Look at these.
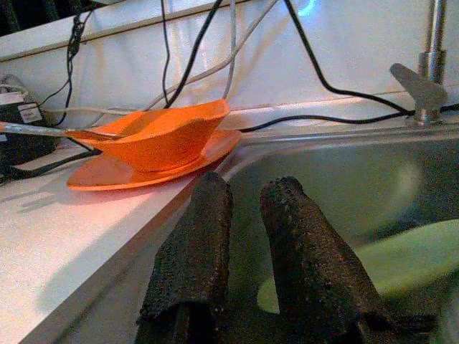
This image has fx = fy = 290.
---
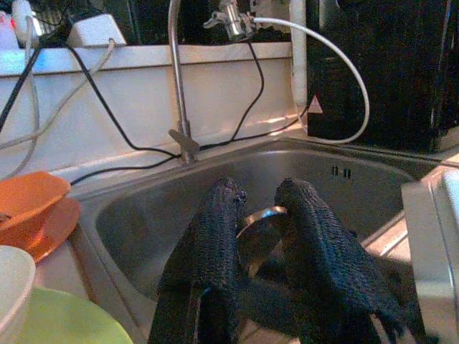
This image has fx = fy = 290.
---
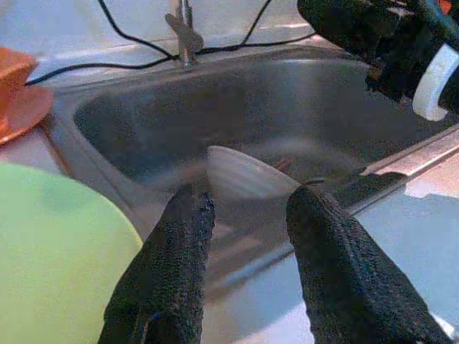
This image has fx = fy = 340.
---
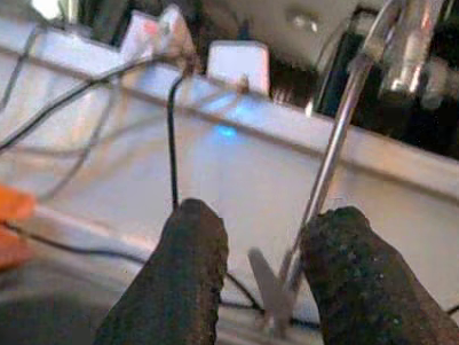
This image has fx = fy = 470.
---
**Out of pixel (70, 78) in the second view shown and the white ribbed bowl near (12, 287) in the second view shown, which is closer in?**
white ribbed bowl near (12, 287) in the second view shown

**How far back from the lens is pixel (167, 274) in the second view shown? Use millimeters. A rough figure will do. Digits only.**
66

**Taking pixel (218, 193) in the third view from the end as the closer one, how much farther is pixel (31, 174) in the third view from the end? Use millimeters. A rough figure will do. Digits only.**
324

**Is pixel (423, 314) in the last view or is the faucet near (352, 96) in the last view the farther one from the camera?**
faucet near (352, 96) in the last view

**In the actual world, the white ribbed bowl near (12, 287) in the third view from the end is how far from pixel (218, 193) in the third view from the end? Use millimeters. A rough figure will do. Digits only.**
188

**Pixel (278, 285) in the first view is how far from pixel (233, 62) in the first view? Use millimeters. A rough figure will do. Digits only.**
410

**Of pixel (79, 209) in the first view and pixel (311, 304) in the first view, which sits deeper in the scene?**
pixel (79, 209) in the first view

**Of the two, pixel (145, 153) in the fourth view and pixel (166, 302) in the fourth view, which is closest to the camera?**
pixel (166, 302) in the fourth view

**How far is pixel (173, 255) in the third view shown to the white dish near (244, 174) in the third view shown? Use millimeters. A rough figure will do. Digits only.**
334

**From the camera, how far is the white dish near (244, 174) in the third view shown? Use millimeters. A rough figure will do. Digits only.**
402

